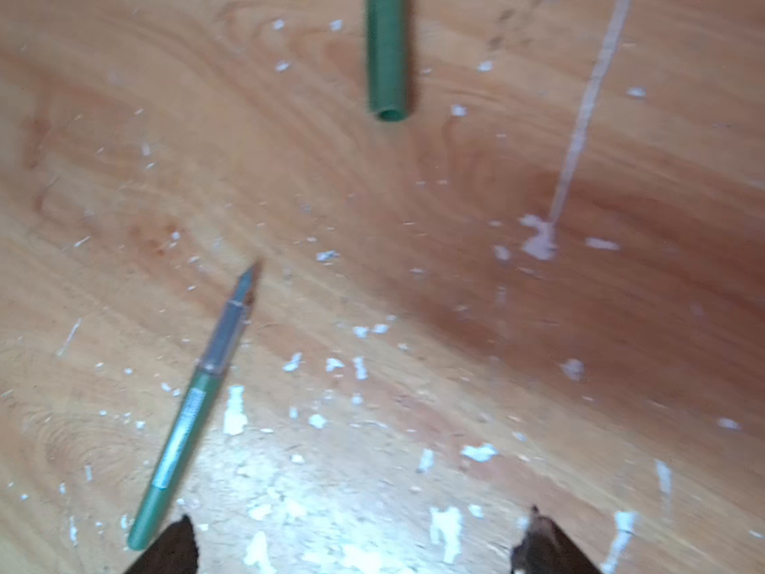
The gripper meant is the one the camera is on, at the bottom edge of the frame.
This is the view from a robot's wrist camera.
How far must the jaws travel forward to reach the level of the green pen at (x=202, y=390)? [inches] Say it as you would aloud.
Four inches.
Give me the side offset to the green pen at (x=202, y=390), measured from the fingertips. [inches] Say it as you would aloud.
Three inches left.
